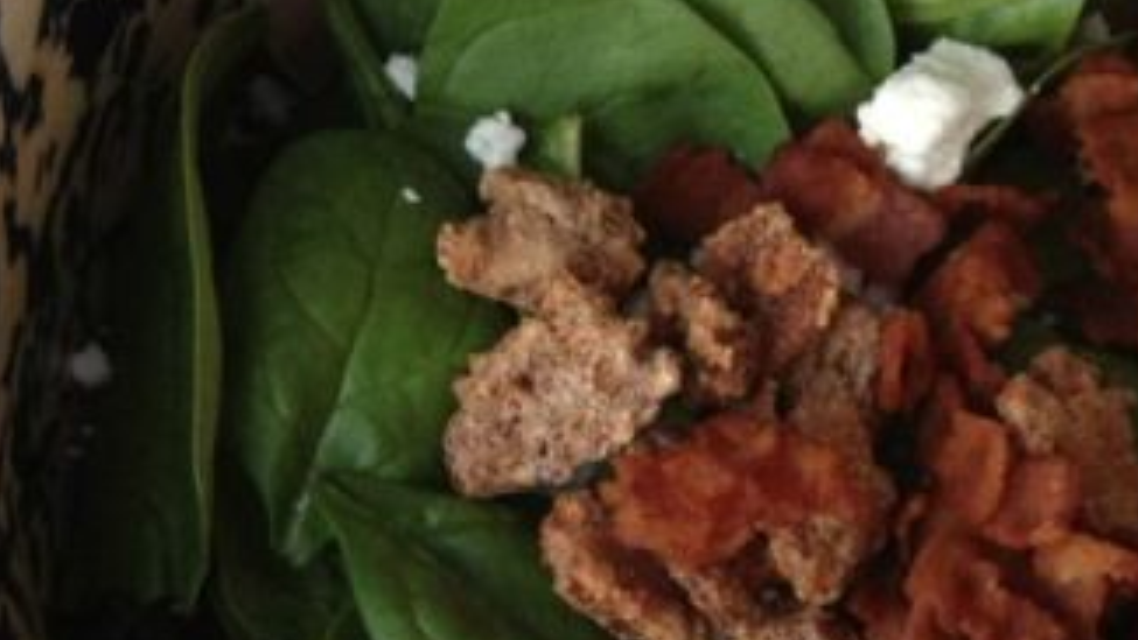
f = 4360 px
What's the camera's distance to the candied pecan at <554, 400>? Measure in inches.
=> 20.3
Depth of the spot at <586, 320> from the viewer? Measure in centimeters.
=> 51.2
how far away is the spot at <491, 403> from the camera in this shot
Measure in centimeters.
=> 52.2
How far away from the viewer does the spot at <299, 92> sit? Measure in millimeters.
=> 556
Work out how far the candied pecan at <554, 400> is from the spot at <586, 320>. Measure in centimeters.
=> 1.1
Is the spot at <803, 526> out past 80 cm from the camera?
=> nope
